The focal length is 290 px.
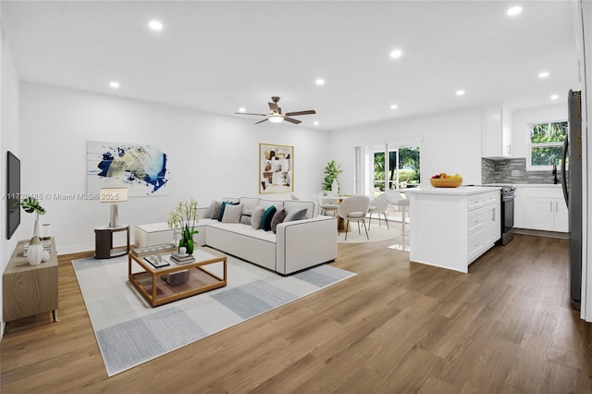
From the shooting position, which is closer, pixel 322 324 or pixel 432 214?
pixel 322 324

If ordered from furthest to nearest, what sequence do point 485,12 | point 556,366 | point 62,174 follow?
point 62,174, point 485,12, point 556,366

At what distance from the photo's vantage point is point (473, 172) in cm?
614

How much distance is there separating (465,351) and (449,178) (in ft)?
8.66

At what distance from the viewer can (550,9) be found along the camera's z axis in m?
2.62

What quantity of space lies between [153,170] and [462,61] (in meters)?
5.27

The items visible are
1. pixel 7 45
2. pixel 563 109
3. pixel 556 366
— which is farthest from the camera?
pixel 563 109

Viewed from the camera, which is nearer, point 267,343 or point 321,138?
point 267,343

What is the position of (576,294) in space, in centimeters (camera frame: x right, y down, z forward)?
(257, 89, 270)

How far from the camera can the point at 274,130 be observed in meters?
7.58

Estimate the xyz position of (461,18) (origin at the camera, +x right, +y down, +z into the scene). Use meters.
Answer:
(1.55, -1.67, 2.76)

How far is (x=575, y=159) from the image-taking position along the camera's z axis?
2615 mm

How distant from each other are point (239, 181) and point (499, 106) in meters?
5.63

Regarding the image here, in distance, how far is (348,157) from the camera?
849 cm

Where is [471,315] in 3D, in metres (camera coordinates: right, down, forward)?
(1.50, 1.02, 2.53)

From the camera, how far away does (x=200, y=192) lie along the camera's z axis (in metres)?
6.22

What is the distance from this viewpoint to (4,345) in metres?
2.12

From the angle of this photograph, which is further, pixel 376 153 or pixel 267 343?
pixel 376 153

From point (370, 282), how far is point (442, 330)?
1083 mm

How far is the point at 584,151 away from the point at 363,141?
232 inches

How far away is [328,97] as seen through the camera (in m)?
5.38

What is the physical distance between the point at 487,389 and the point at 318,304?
4.65 feet

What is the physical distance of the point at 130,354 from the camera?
199 cm
